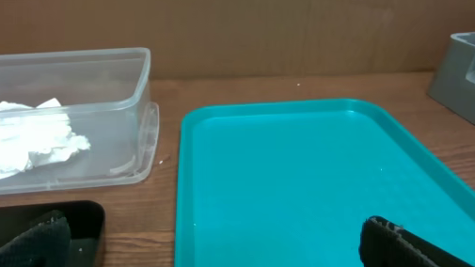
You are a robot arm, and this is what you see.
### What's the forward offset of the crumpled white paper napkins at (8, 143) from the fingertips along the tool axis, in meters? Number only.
0.218

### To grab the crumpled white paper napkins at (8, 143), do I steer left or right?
left

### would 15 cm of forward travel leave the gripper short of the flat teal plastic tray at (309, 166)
yes

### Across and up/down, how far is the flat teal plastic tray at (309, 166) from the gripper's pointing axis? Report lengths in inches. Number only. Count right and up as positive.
4.5, -5.6

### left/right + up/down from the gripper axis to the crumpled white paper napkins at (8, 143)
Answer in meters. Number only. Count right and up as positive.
-0.229, -0.098

